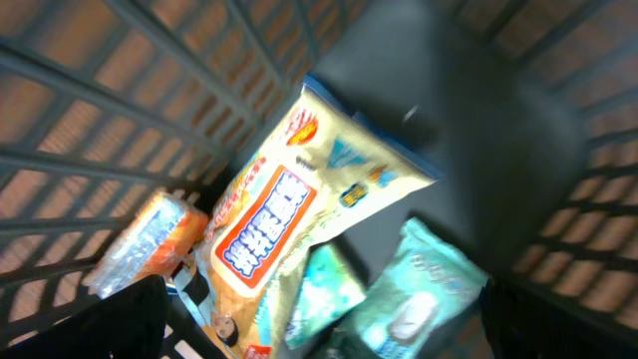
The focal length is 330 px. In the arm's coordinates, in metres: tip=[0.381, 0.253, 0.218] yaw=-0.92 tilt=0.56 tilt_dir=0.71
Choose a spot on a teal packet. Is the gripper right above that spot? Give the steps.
Teal packet: pixel (429, 284)
Where the gripper would land: (327, 243)
Error right in the picture ≈ 0.077 m
Error up in the picture ≈ -0.028 m
Picture right, in the arm's axes = (cos(yaw), sin(yaw)) = (cos(-0.92), sin(-0.92)) = (0.606, -0.796)
Picture up, in the arm's axes = (-sin(yaw), cos(yaw)) = (0.796, 0.606)
Move = error right × picture right + error up × picture up = 0.077 × (0.606, -0.796) + (-0.028) × (0.796, 0.606) = (0.024, -0.078) m
Target = tip + move = (0.381, 0.253) + (0.024, -0.078) = (0.405, 0.175) m
Distance to move = √(0.024² + (-0.078)²) = 0.082 m
Lined up (within 0.02 m)? 0.082 ≥ 0.02, so no
